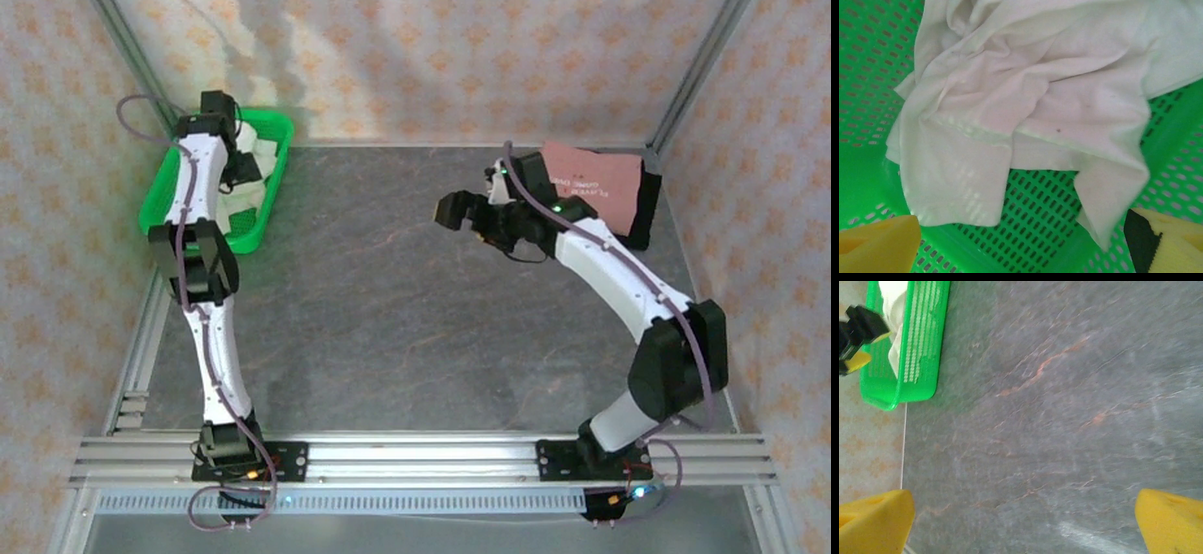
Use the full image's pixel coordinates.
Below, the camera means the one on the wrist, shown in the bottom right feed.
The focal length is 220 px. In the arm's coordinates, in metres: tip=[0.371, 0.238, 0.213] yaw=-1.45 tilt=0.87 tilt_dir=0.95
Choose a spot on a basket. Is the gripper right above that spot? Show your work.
Basket: pixel (918, 349)
Where the gripper would land: (1141, 460)
Error right in the image ≈ -0.384 m
Error up in the image ≈ 0.199 m
Image right, in the arm's axes = (cos(yaw), sin(yaw)) = (cos(-1.45), sin(-1.45)) = (0.121, -0.993)
Image up, in the arm's axes = (-sin(yaw), cos(yaw)) = (0.993, 0.121)
Move = error right × image right + error up × image up = -0.384 × (0.121, -0.993) + 0.199 × (0.993, 0.121) = (0.151, 0.405) m
Target = tip + move = (0.371, 0.238) + (0.151, 0.405) = (0.522, 0.643) m
Length of the move = √(0.151² + 0.405²) = 0.432 m
Lined up (within 0.02 m)? 0.432 ≥ 0.02, so no
